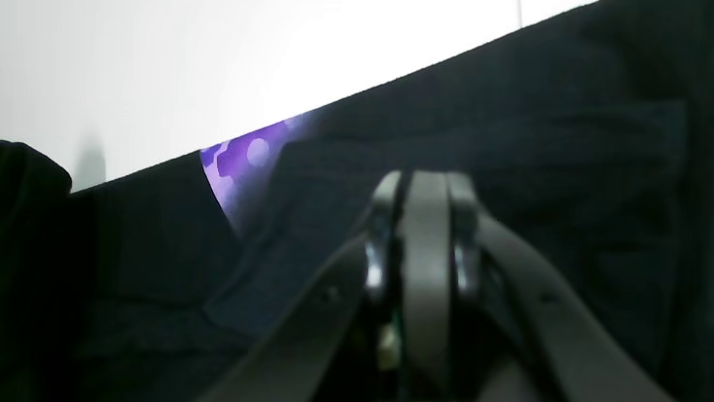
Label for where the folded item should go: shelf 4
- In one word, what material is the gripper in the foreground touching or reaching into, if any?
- Fabric
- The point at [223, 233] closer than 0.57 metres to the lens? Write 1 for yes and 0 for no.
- 1
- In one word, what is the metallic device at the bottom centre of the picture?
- Gripper
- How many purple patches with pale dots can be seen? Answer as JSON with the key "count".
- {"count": 1}
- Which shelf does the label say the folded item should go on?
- Shelf 4
